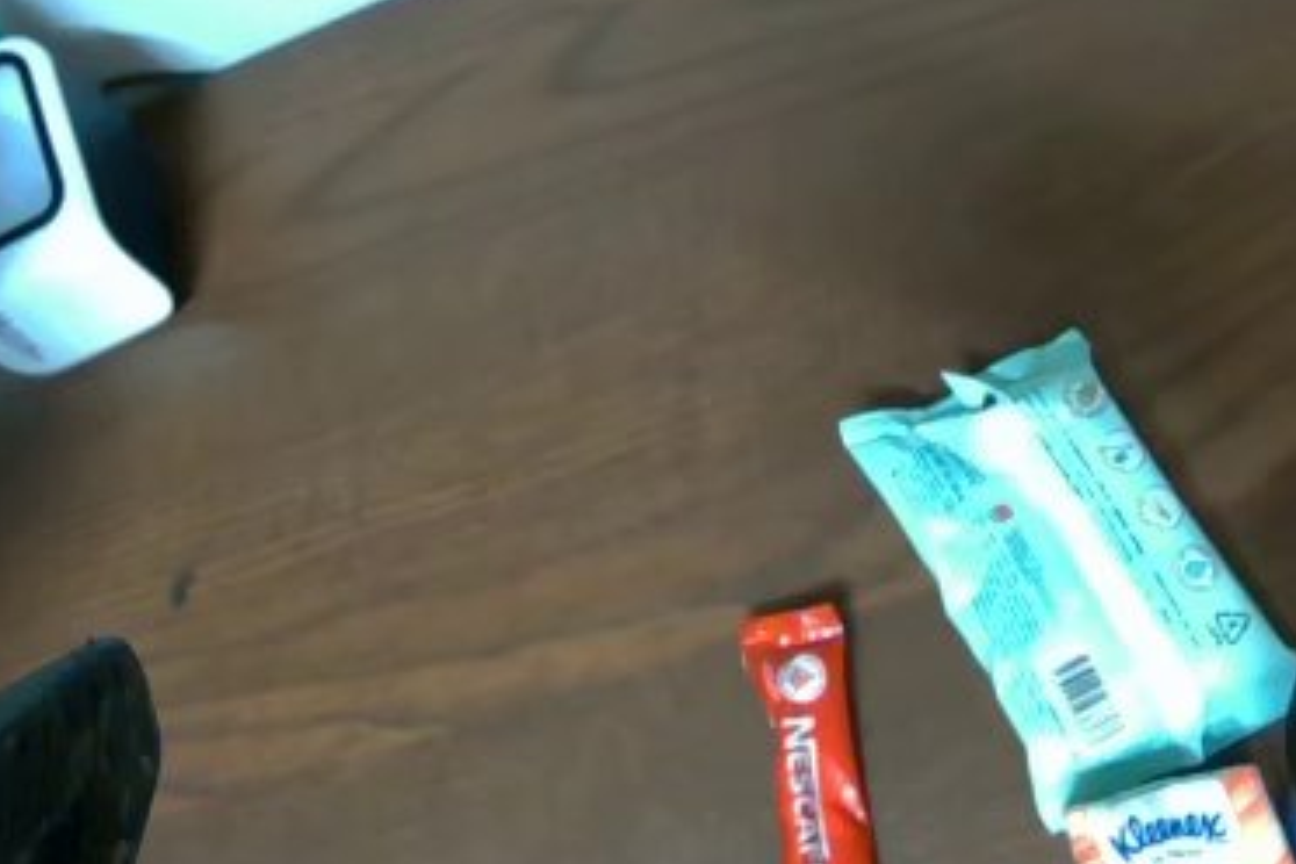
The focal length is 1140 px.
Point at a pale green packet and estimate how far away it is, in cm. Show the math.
Position in the image: (1123, 642)
Endpoints: (957, 625), (1182, 507)
Size in the image = √((1182 − 957)² + (625 − 507)²) = 254 px
Physical size ≈ 7.4 cm
Depth = focal length × physical size / size in the image = 1140 × 7.4 / 254 = 33.2 cm
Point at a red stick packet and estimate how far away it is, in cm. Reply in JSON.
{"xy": [792, 642], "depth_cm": 36.5}
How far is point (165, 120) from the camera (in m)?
0.576
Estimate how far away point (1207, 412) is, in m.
0.360
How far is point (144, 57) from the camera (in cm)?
56.4
